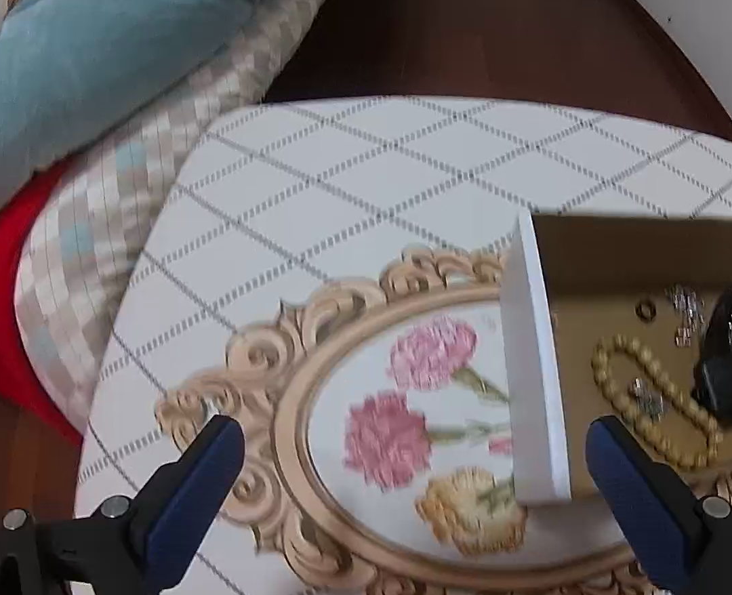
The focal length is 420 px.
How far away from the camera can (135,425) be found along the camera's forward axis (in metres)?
0.209

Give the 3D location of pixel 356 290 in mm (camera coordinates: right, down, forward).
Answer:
(-5, -4, 231)

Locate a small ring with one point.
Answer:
[645, 309]

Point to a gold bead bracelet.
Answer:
[645, 386]

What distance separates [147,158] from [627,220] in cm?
35.2

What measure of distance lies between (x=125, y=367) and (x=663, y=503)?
0.270 meters

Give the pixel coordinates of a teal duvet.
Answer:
(91,39)

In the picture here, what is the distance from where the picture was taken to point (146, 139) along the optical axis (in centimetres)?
31.1

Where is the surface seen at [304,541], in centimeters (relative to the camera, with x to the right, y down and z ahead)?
(-3.2, 11.5, 17.2)

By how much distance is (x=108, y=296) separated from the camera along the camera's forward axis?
26.9cm

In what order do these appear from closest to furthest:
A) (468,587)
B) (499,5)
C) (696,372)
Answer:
(468,587) < (696,372) < (499,5)

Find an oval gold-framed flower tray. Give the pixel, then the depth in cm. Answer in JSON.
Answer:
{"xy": [300, 399], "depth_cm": 20.6}

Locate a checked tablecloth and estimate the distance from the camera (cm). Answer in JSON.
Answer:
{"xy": [340, 175], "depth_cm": 27.6}

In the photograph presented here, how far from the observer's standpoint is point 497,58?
3.427 feet

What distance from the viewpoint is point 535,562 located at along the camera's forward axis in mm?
151

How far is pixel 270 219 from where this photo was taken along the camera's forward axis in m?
0.265

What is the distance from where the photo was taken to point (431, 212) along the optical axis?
0.821 ft

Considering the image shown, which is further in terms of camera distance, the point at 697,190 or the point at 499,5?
the point at 499,5

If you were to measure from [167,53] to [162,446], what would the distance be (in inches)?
12.99

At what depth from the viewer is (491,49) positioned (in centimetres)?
107.2

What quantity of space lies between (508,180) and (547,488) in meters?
0.201

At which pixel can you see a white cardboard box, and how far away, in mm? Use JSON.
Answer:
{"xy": [535, 366], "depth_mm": 139}

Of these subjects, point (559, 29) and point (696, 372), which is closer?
point (696, 372)
